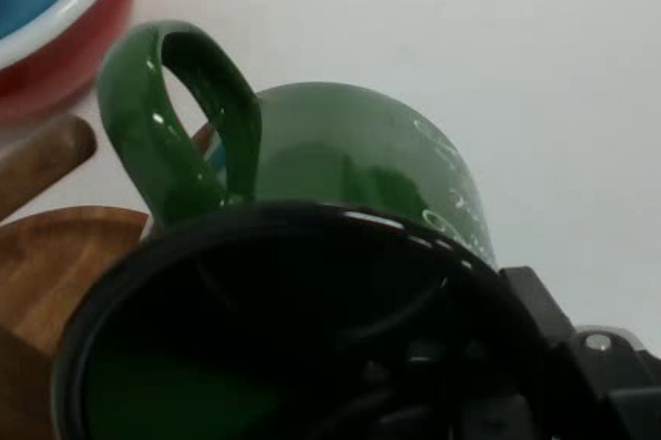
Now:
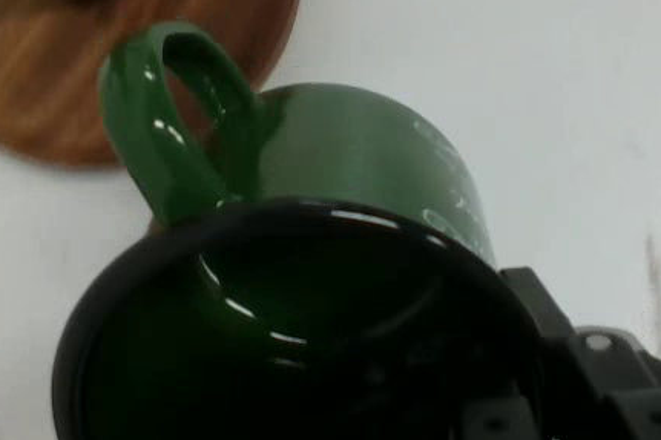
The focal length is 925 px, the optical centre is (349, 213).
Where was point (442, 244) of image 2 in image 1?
moved
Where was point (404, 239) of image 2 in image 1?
moved
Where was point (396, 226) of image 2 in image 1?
moved
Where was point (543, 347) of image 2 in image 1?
on the gripper
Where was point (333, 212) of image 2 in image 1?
moved
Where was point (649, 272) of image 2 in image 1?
out of view
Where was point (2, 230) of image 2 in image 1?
out of view
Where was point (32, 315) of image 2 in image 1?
out of view
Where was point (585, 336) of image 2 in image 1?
on the gripper
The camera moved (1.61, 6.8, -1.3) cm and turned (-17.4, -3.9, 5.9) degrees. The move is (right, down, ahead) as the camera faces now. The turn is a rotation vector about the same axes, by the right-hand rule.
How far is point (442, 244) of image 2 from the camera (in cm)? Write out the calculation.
In image 1: it moved, so can't triangulate
Estimated depth ≈ 15.2 cm
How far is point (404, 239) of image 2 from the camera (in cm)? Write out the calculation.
In image 1: it moved, so can't triangulate
Estimated depth ≈ 15.0 cm
